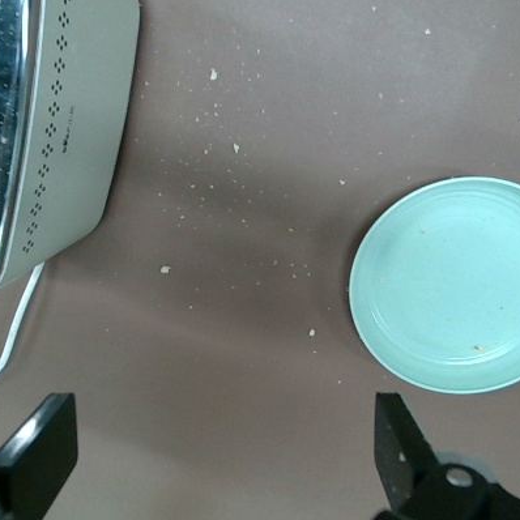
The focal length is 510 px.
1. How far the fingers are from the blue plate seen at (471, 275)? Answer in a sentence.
It measures 35 centimeters.
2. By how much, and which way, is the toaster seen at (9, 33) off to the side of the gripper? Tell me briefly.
About 12 centimeters to the left.
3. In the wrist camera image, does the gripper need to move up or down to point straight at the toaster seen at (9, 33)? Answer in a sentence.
The answer is up.
